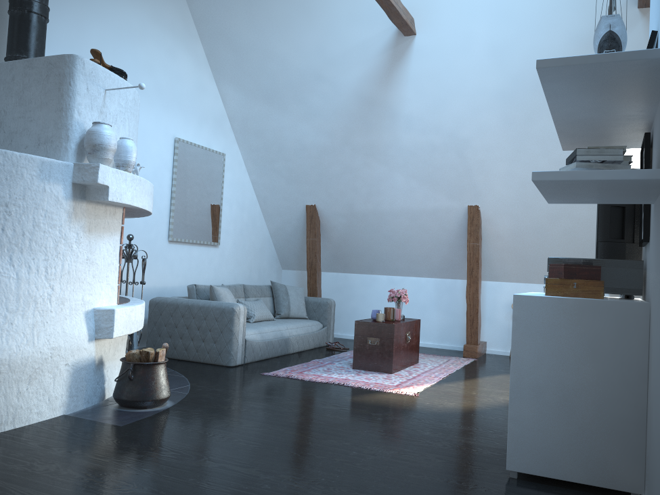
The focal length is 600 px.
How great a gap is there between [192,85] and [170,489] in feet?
18.0

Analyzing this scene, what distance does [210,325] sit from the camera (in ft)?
19.4

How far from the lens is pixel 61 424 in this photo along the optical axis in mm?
3548

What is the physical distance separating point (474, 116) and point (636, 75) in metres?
4.32

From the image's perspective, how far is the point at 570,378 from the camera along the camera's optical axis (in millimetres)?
2923

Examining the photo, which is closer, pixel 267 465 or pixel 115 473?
pixel 115 473

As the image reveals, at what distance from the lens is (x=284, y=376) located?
5.43 metres

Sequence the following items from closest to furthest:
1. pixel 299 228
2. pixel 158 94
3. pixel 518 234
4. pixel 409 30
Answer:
1. pixel 409 30
2. pixel 158 94
3. pixel 518 234
4. pixel 299 228

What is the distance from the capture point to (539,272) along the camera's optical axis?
757 centimetres

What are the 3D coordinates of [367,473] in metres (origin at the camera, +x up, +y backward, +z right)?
(-1.12, -2.97, 0.19)

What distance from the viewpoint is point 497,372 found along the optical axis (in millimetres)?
6331

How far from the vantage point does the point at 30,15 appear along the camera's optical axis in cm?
459

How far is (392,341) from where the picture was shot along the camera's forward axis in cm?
592

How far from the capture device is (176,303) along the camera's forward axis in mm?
6114

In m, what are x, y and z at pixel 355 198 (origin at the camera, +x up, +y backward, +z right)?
(0.65, -7.89, 0.34)

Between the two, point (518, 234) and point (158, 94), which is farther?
point (518, 234)

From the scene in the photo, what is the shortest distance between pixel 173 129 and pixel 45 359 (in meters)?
3.83

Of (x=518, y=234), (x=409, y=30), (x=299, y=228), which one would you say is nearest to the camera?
(x=409, y=30)

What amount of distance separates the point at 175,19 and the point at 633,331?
5921 mm

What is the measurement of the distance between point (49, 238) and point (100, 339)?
2.69 feet

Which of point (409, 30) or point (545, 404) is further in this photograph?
point (409, 30)

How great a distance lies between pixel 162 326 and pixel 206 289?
0.62 meters

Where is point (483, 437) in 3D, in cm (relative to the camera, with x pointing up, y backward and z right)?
(-119, -376, 96)
